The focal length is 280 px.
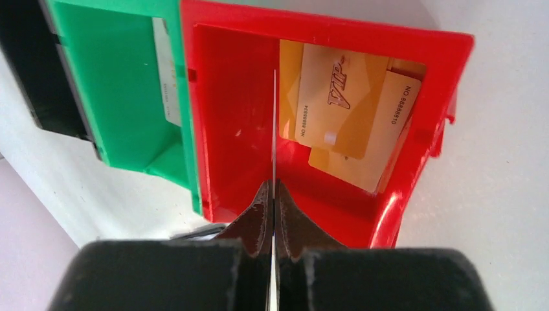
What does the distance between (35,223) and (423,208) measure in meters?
1.015

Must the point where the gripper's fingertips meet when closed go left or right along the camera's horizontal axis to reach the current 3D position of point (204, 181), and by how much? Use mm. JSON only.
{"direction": "left", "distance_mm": 45}

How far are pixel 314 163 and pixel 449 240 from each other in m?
0.111

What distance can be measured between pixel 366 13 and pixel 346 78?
0.125ft

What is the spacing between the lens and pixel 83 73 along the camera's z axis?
20.5cm

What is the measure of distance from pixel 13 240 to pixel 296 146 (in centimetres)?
94.2

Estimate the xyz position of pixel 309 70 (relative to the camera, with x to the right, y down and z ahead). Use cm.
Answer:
(2.2, -5.8, 18.9)

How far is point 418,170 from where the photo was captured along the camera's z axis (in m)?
0.108

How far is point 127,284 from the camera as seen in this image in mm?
30

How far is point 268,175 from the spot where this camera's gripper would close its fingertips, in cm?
10.4

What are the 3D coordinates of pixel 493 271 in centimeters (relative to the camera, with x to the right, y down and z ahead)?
(15.2, 8.1, 19.3)

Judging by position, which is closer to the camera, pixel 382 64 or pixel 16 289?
pixel 382 64

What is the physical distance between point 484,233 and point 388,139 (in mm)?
90

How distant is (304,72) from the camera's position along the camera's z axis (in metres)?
0.192

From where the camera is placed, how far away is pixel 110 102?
0.229 m

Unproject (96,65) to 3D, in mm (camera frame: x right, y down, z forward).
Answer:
(-138, -68, 211)

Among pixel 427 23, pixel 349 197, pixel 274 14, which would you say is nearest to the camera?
pixel 274 14

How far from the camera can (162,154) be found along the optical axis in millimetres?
289

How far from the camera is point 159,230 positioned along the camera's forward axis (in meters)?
0.454

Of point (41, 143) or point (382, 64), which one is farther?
point (41, 143)

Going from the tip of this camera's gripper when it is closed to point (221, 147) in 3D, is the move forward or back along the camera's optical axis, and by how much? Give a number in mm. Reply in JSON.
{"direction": "forward", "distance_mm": 30}

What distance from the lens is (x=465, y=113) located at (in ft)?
0.520

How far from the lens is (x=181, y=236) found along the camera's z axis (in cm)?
42.0

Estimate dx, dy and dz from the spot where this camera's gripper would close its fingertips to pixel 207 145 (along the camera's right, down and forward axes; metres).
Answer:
(-0.040, -0.023, 0.018)

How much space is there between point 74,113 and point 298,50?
28.3 cm

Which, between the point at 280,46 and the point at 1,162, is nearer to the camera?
the point at 280,46

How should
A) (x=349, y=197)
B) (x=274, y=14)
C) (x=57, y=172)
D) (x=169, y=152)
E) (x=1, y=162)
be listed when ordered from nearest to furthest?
(x=274, y=14), (x=349, y=197), (x=169, y=152), (x=57, y=172), (x=1, y=162)
